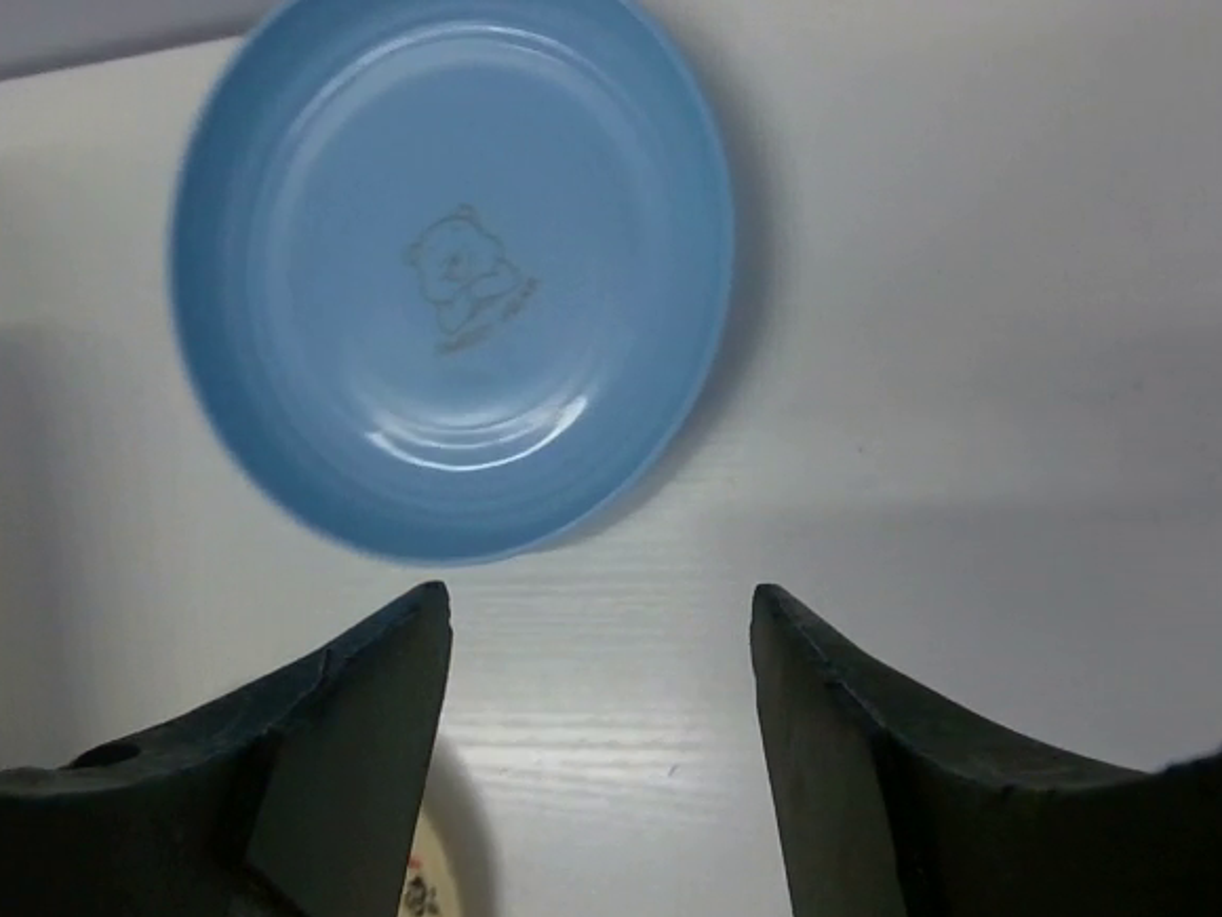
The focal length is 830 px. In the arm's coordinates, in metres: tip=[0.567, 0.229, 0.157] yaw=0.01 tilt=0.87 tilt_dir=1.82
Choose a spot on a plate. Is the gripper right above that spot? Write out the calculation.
Plate: pixel (451, 241)
Spot straight below the gripper: (719, 542)
Gap right in the picture ≈ -0.093 m
Gap up in the picture ≈ 0.103 m
Picture right, in the arm's axes = (cos(yaw), sin(yaw)) = (cos(0.01), sin(0.01)) = (1.000, 0.010)
Picture up, in the arm's axes = (-sin(yaw), cos(yaw)) = (-0.010, 1.000)
Move = gap right * picture right + gap up * picture up = -0.093 * (1.000, 0.010) + 0.103 * (-0.010, 1.000) = (-0.094, 0.102) m
Goal = tip + move = (0.567, 0.229) + (-0.094, 0.102) = (0.473, 0.331) m
Length of the move = sqrt((-0.094)^2 + 0.102^2) = 0.139 m
Lined up (within 0.02 m)? 0.139 >= 0.02, so no
